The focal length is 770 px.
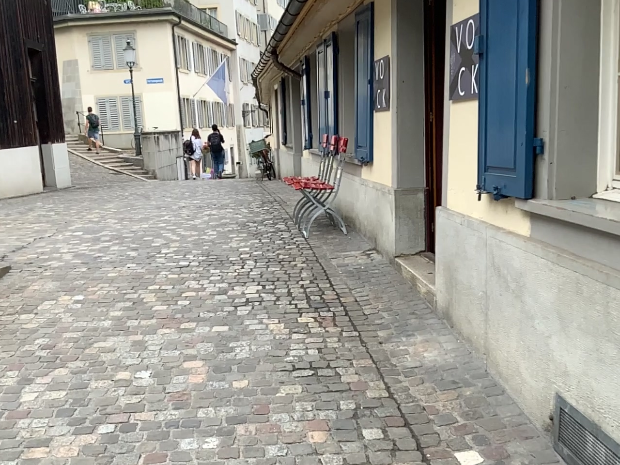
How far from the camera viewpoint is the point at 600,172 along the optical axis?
3.03 metres

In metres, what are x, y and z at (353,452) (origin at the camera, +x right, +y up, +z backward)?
(0.17, -0.85, -2.96)

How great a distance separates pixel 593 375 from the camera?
252 cm

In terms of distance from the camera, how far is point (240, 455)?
2.95 m

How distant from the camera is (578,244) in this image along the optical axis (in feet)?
8.68

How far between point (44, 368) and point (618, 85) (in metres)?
2.96

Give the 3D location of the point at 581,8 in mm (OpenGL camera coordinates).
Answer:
(1000, 820, -2923)

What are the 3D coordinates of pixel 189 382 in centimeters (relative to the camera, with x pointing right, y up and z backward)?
(-58, -72, -368)

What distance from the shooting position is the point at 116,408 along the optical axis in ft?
11.2

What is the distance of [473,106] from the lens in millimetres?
3710

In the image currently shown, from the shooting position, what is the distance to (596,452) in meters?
2.50

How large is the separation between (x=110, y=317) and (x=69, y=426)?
1.58 meters

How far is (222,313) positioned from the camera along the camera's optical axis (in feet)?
15.8

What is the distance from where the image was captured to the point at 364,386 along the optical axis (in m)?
3.58

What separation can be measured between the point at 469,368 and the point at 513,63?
4.67ft
